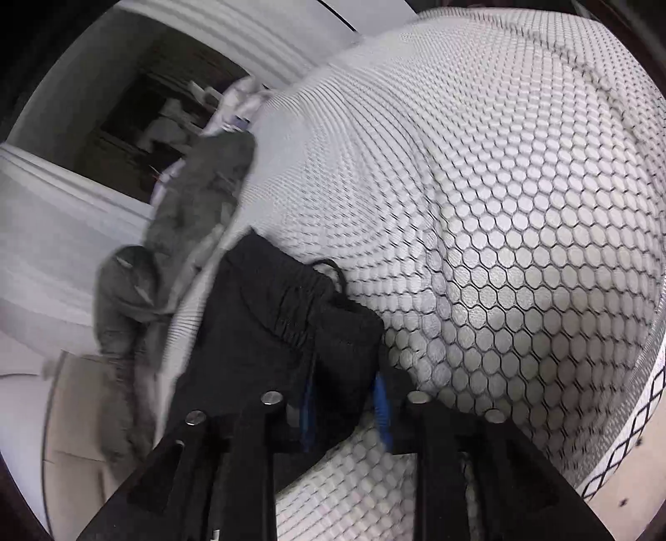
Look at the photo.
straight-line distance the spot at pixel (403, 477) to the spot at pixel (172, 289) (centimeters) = 77.1
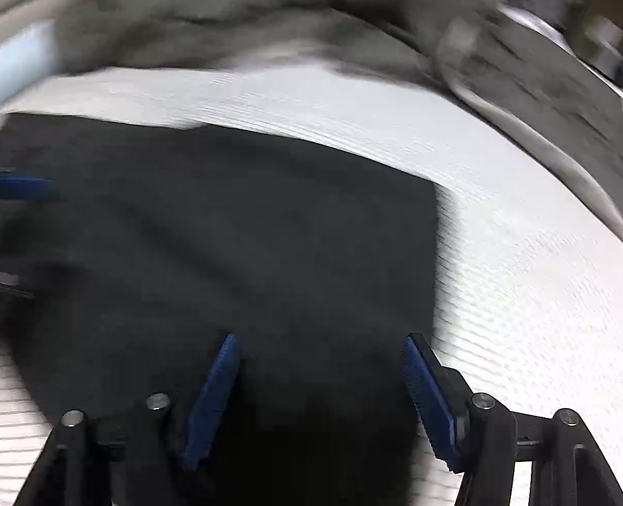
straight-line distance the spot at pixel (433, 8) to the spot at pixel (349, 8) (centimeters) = 18.5
